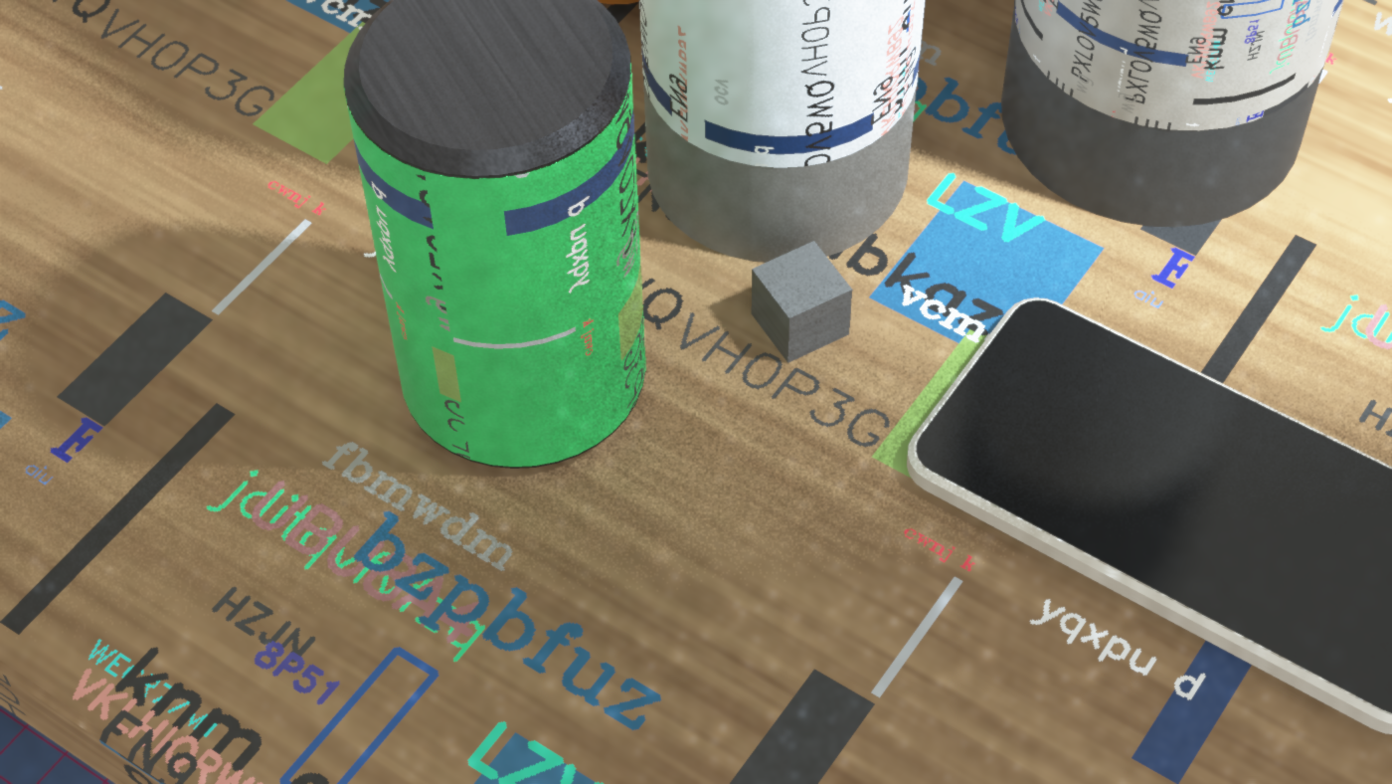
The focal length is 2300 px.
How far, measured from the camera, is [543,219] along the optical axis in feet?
1.72

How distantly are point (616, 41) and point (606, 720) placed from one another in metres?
0.16

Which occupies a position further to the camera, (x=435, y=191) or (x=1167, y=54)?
(x=1167, y=54)

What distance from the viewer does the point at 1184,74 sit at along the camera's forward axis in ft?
1.97

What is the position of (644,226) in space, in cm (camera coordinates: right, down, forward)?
(-1.5, -4.7, 65.3)

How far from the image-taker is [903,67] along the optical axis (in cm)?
60.6

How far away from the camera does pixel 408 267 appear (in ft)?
1.79

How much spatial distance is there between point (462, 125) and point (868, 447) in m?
0.15

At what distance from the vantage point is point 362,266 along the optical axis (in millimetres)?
646

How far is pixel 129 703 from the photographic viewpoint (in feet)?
1.85

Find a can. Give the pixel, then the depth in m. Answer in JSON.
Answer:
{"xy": [504, 219], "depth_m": 0.520}

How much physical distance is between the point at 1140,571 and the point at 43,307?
0.31 meters

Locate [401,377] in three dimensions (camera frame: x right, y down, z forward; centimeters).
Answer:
(-7.7, -0.4, 60.2)

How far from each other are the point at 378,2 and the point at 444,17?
7.26 inches

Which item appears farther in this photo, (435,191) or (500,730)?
(500,730)

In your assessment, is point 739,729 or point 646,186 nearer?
point 739,729

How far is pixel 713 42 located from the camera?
22.89 inches

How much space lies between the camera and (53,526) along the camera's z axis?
595mm
